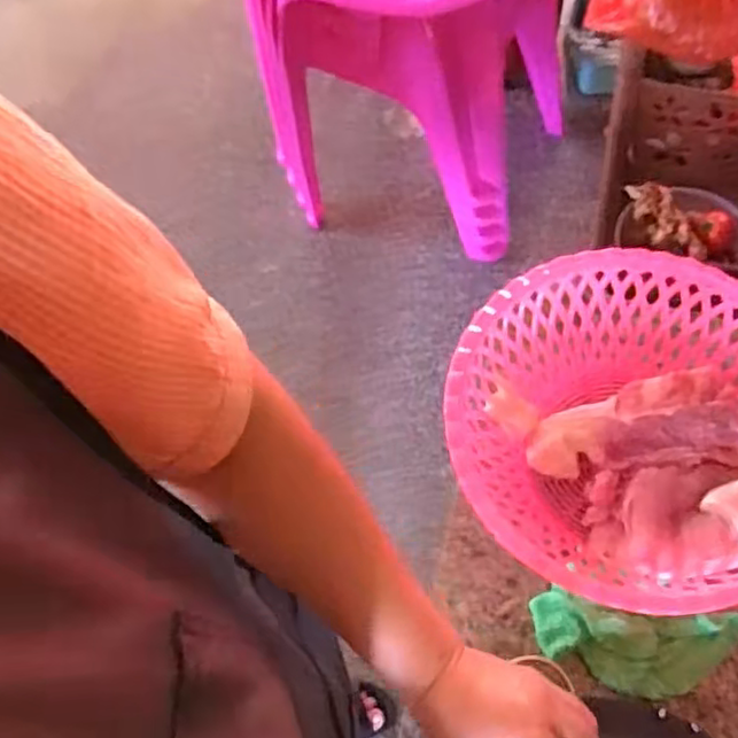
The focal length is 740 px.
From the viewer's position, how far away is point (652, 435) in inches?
23.02

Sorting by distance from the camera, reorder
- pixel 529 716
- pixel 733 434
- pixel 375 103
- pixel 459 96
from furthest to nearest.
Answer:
1. pixel 375 103
2. pixel 459 96
3. pixel 733 434
4. pixel 529 716

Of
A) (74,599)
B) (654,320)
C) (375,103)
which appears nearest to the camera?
(74,599)

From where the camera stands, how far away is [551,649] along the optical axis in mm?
573

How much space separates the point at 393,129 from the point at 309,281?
1.482 ft

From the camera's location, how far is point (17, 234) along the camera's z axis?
23.3 centimetres

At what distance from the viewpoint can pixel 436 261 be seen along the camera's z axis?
1.643 metres

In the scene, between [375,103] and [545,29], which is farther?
[375,103]

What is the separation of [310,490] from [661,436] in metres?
0.310

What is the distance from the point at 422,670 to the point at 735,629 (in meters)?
0.279

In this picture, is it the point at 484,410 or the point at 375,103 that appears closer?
the point at 484,410

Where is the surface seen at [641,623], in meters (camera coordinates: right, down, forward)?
(0.217, 0.203, 0.559)

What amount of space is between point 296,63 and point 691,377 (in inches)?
40.88

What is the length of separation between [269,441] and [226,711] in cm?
15.7

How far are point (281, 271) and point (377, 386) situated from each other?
1.151ft

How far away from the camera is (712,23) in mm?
675

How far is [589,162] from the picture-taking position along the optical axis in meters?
1.659

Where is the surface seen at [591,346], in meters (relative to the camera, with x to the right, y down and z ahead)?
(0.209, -0.021, 0.680)

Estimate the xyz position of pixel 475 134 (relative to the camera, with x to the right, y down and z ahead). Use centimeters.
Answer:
(20.5, -43.7, 142.0)

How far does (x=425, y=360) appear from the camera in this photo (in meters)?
1.545

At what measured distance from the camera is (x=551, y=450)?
61.4 centimetres

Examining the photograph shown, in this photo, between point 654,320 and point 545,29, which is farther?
point 545,29

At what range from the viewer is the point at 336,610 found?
1.470 feet
